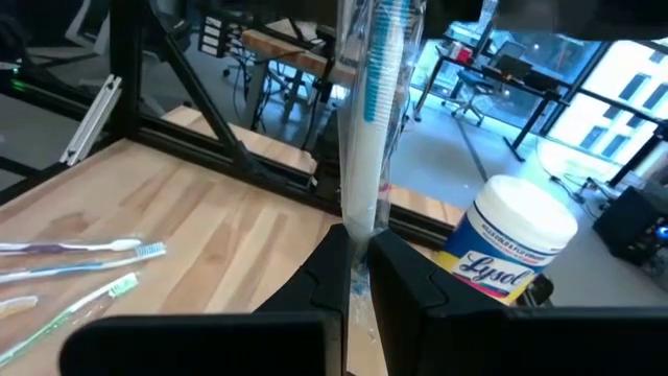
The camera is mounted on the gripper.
What depth does the camera see pixel x=156, y=26 at? approximately 482 millimeters
Is pixel x=360, y=156 in front of pixel x=408, y=134, as seen from the camera? Answer yes or no. yes
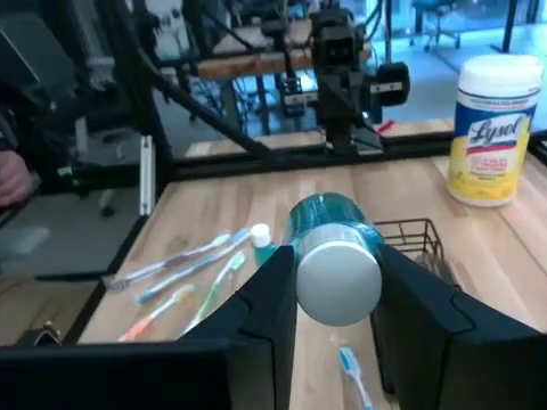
What depth does the camera see pixel x=0, y=29 at? approximately 1876 millimeters
Is pixel x=527, y=43 in front of pixel x=18, y=187, as seen from the camera? Answer yes or no. no
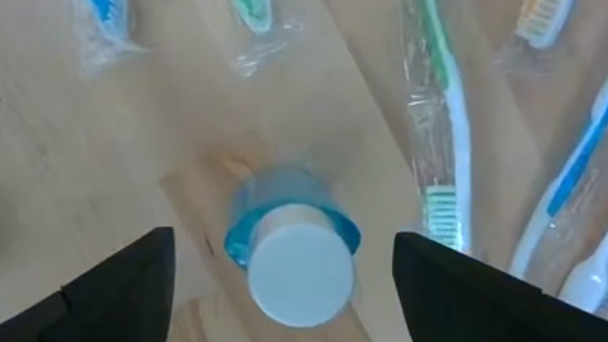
What depth does the camera see pixel x=399, y=324 at? approximately 218 millimeters
